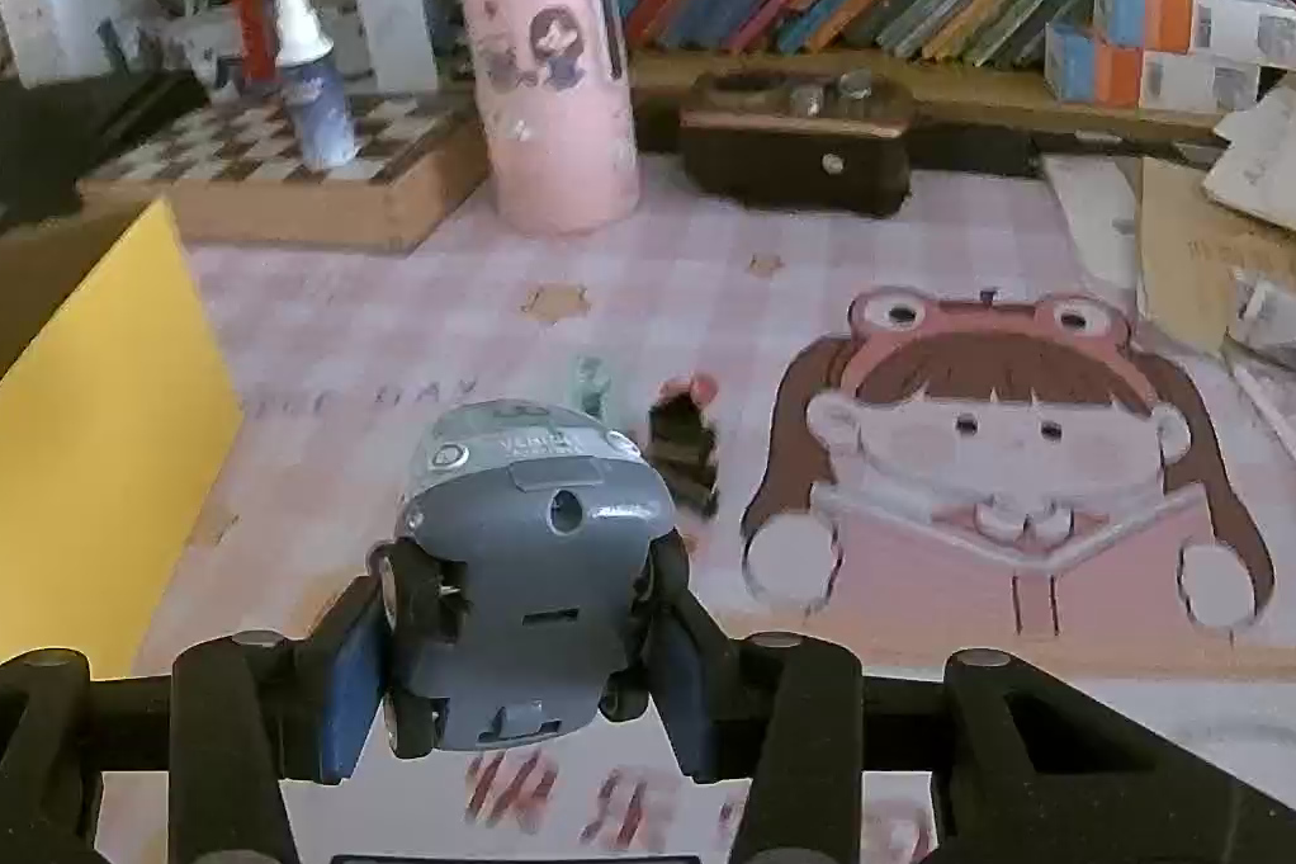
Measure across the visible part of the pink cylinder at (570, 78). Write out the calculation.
Real size: about 8.3 cm
Endpoints: (474, 93), (626, 70)
Size in pixels = sqrt((626 - 474)^2 + (93 - 70)^2) = 154 px
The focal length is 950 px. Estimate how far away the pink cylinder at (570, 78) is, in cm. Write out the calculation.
Distance from the camera = focal length * real size / size in pixels = 950 * 8.3 / 154 = 51.2 cm
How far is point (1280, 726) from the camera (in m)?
0.21
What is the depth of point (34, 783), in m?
0.06
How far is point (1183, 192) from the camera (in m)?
0.44
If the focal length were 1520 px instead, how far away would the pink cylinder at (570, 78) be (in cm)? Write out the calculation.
Distance from the camera = focal length * real size / size in pixels = 1520 * 8.3 / 154 = 81.9 cm
